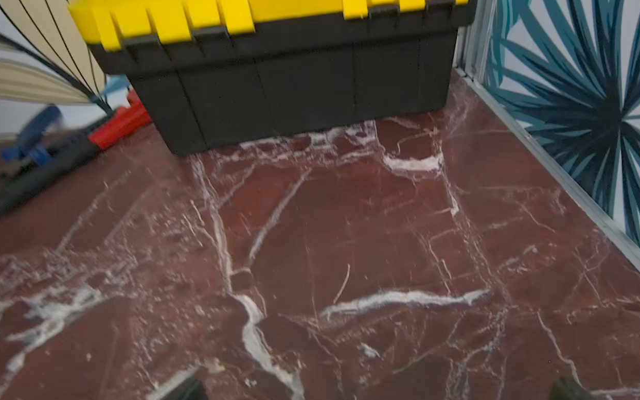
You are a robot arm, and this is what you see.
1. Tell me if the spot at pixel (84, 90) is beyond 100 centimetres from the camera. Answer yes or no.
no
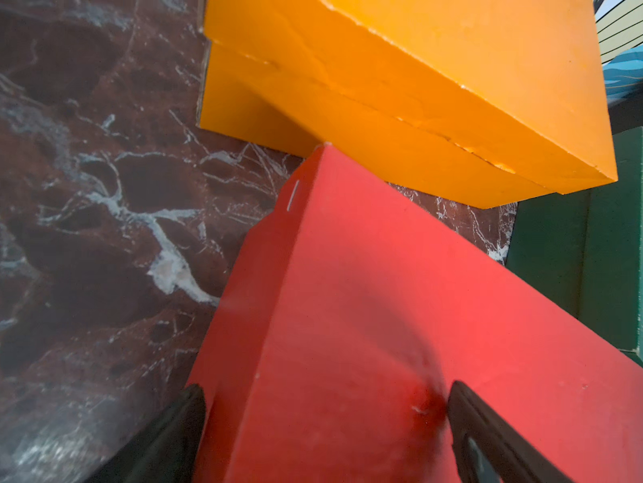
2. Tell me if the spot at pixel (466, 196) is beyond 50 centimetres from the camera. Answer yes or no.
no
